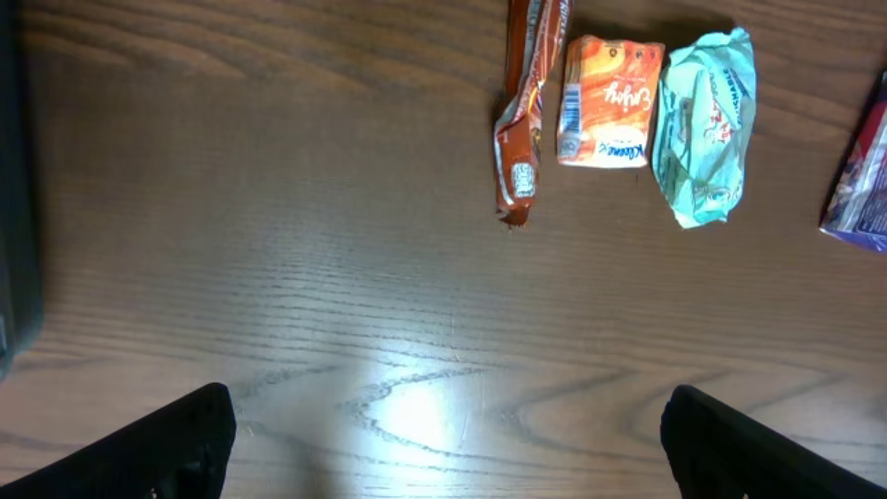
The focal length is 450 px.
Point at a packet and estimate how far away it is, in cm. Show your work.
Position in the image: (611, 75)
Opposite edges: (602, 167), (616, 42)
Size in pixels = √((616 - 602)² + (167 - 42)²) = 126 px
Real size ≈ 7.1 cm
Distance = focal length × real size / size in pixels = 450 × 7.1 / 126 = 25.4 cm
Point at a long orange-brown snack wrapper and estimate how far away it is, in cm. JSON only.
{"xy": [537, 28], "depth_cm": 24.7}
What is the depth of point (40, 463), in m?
0.297
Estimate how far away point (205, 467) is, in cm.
8.5
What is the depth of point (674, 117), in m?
0.270
